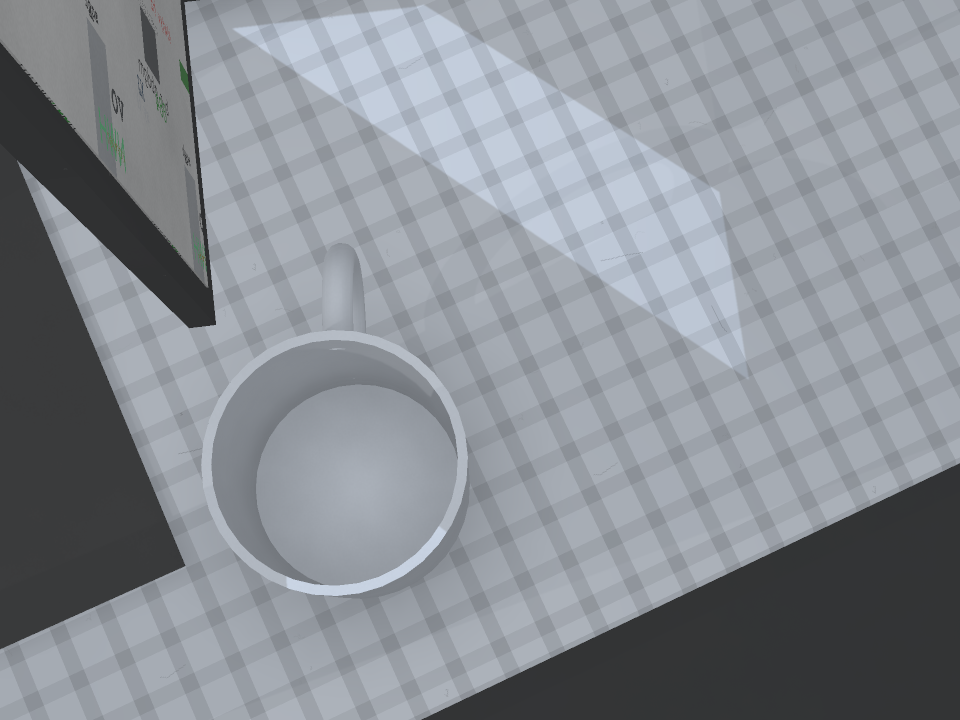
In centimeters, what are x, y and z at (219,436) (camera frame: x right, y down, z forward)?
(-7.9, 2.3, 45.6)

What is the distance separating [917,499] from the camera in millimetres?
1282

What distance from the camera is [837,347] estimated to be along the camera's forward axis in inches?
21.65

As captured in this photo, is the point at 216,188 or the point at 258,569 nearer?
the point at 258,569

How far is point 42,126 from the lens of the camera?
26.8cm

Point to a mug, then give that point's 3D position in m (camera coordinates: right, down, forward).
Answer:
[337,456], at (-0.051, 0.035, 0.539)

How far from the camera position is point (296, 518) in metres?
0.535

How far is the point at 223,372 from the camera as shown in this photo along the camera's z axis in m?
0.548

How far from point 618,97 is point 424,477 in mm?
161

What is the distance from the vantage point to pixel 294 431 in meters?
0.541

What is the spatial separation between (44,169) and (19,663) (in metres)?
0.296

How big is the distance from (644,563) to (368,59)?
0.215 m

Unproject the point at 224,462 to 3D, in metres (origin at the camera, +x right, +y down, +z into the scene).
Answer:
(-0.080, 0.032, 0.470)

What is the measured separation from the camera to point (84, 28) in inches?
12.21

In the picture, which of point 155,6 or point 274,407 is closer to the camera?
point 155,6

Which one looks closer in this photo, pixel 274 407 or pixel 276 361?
pixel 276 361

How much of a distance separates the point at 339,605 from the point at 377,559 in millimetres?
22

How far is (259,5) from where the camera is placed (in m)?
0.572
